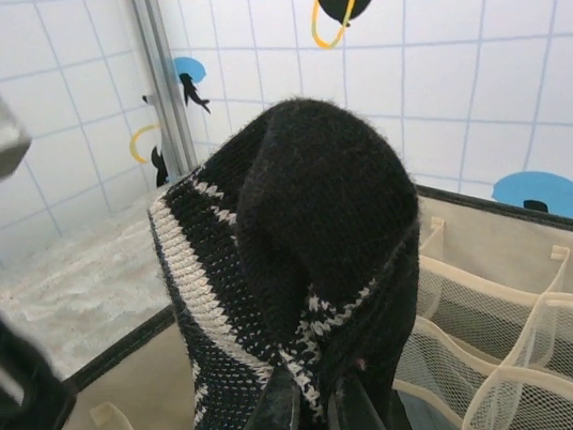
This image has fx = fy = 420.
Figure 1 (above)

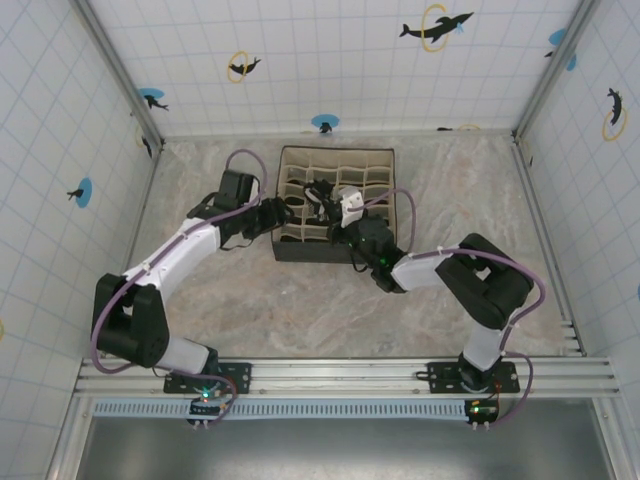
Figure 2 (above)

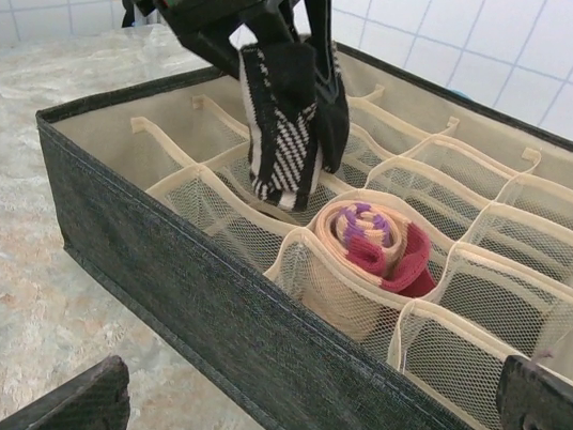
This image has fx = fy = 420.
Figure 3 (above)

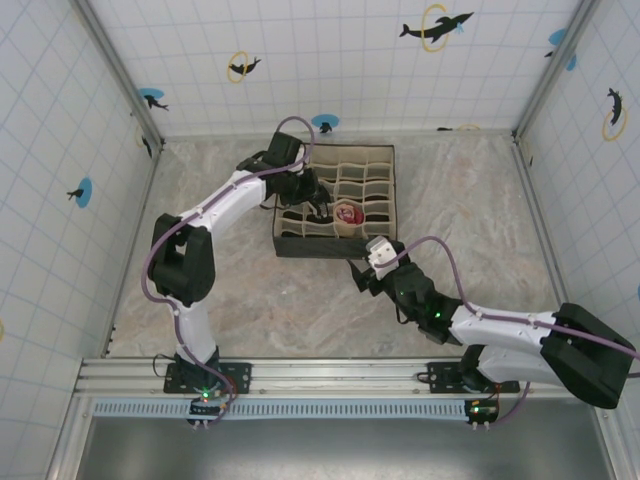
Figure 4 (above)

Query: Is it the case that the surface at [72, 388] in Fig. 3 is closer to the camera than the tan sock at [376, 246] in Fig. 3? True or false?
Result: True.
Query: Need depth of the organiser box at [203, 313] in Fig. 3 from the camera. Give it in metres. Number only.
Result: 0.218
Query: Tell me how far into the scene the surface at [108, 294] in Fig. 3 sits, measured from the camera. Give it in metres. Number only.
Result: 0.281
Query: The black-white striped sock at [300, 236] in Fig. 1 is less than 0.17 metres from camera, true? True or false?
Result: True.
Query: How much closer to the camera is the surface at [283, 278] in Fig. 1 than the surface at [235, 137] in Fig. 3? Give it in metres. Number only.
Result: 0.247
